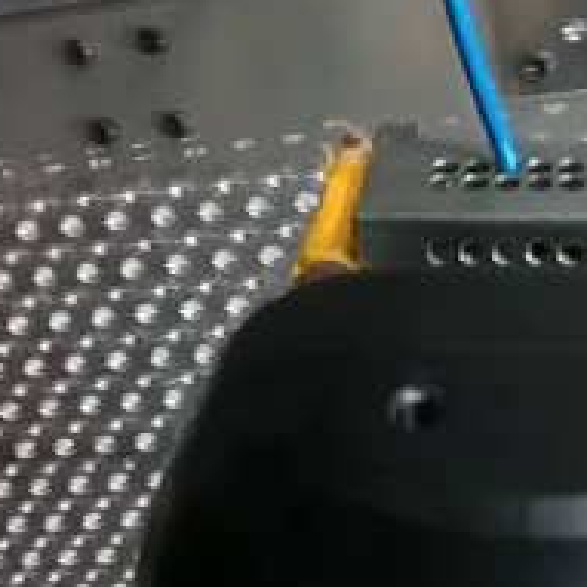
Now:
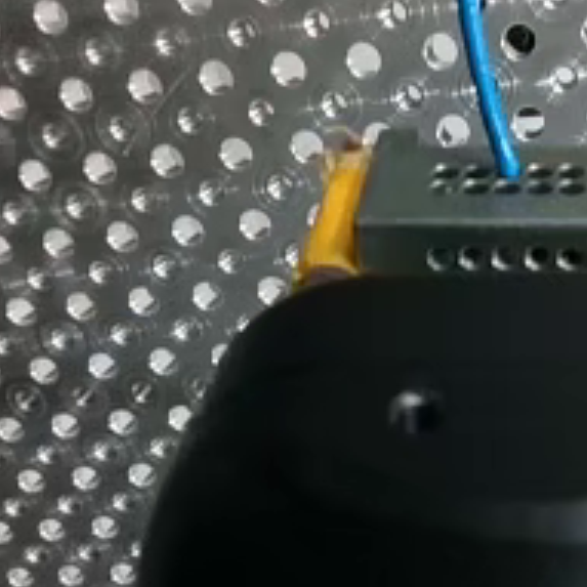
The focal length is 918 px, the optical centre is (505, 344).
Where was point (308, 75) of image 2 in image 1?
hidden
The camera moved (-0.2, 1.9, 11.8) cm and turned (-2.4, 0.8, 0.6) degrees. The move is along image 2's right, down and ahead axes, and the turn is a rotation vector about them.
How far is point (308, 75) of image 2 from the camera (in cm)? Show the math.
Same point in image 1: hidden, so can't triangulate
Depth ≈ 24.1 cm
